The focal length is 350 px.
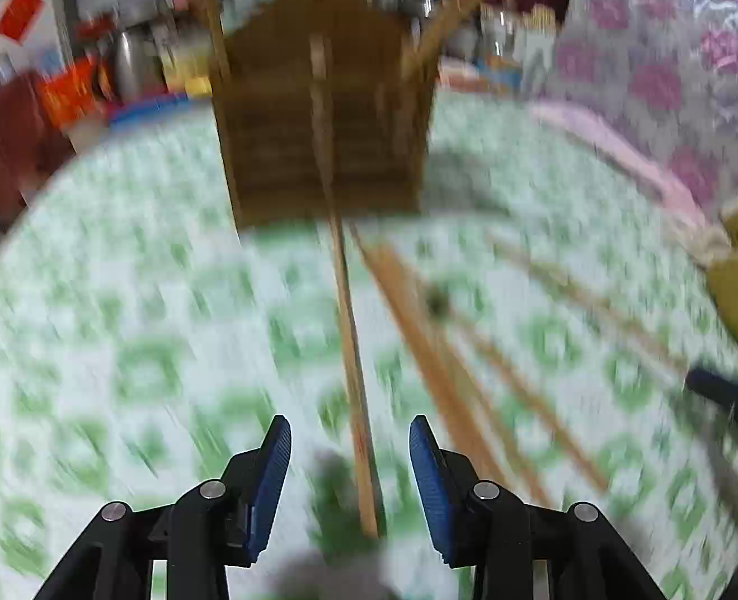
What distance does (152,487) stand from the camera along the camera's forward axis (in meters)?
0.115

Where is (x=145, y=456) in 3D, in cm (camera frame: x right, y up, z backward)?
(-10.5, -7.1, -12.4)

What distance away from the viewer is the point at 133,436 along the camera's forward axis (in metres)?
0.130

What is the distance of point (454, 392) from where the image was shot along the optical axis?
16.7 centimetres

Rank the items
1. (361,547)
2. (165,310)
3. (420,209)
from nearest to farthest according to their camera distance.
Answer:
(361,547) → (165,310) → (420,209)

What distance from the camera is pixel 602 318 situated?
217mm

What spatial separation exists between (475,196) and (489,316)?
156mm

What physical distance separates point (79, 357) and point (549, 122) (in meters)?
0.779

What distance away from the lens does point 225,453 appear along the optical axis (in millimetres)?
133

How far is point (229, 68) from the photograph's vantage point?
157 millimetres

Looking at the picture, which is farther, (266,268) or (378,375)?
(266,268)

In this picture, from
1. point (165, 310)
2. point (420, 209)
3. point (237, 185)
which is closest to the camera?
point (165, 310)

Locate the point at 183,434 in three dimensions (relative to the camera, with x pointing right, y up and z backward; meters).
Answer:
(-0.087, -0.061, -0.136)

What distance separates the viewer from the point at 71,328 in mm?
170

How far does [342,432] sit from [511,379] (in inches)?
3.82

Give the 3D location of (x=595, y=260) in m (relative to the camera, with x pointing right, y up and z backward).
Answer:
(0.207, 0.042, -0.266)

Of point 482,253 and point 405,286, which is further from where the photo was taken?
point 482,253

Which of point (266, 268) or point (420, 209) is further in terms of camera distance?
point (420, 209)

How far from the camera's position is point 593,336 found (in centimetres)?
20.4

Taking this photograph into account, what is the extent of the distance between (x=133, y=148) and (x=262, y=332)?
0.467 metres

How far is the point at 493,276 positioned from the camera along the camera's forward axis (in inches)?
9.24

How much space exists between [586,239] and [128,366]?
0.386 meters

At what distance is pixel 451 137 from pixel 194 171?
33.1 cm
